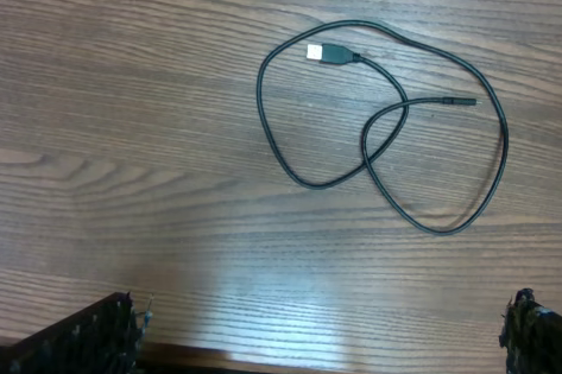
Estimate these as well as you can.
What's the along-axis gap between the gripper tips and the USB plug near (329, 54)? 0.287m
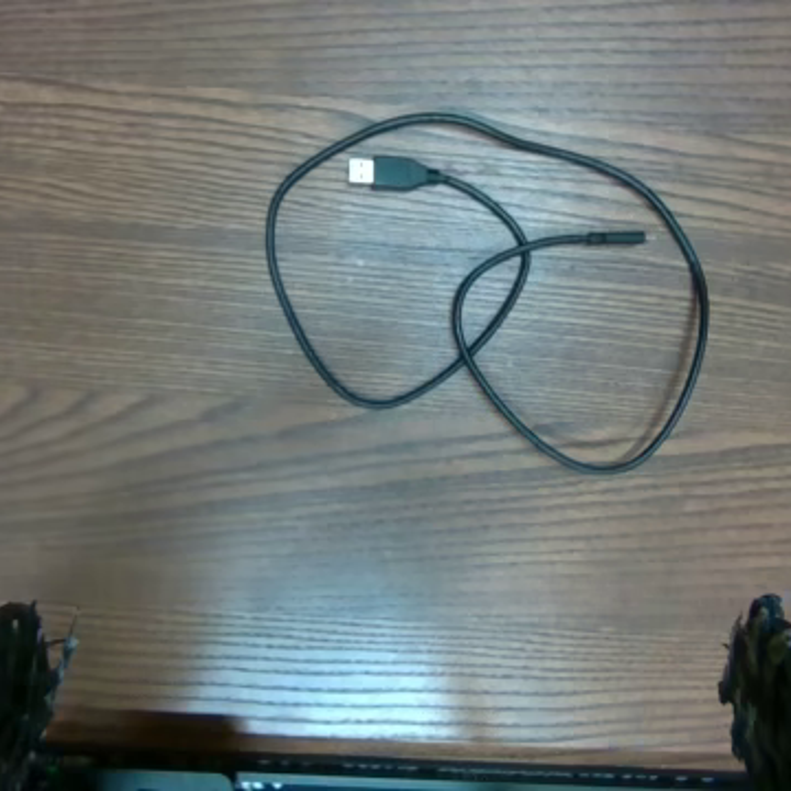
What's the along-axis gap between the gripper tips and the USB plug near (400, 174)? 0.315m
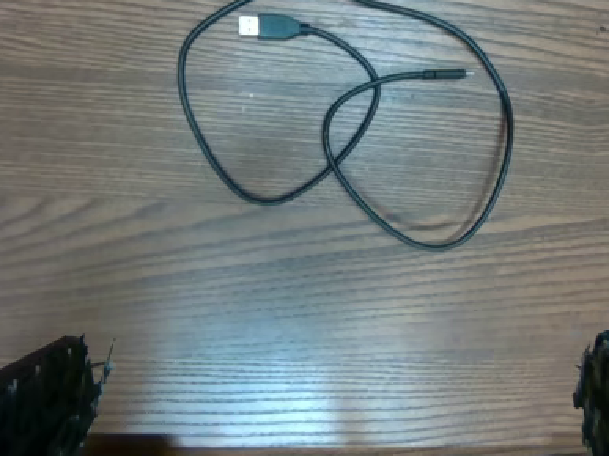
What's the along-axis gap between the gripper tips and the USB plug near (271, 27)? 0.289m
